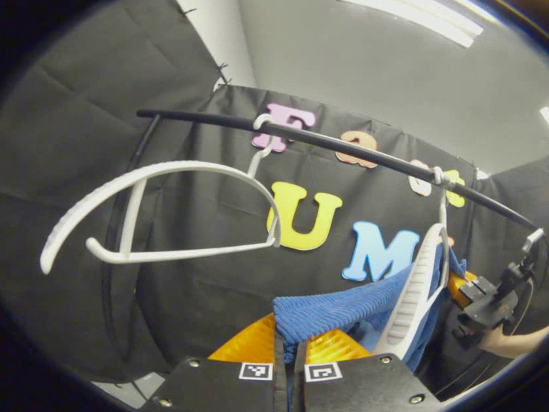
**Does the camera see the rail at (327, 138) at a greater distance than pixel (185, 194)? (yes/no)**
no

**quick q: pixel (298, 76) farther from cam than pixel (227, 217)? (yes/no)**
yes

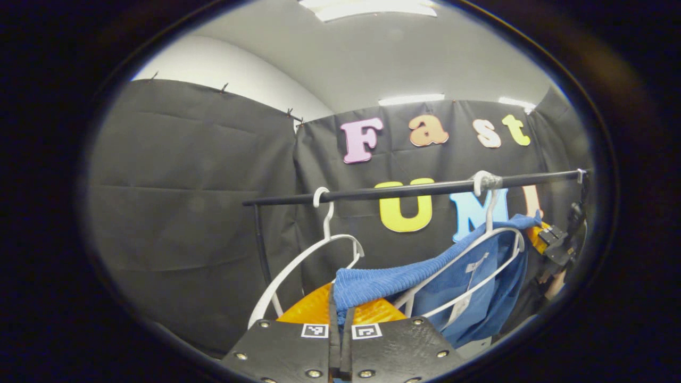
**Does the camera see the black rail at (415, 190) at a greater distance than pixel (327, 258)? (yes/no)**
no

**quick q: pixel (266, 175) farther from cam than pixel (249, 192)? (yes/no)**
yes

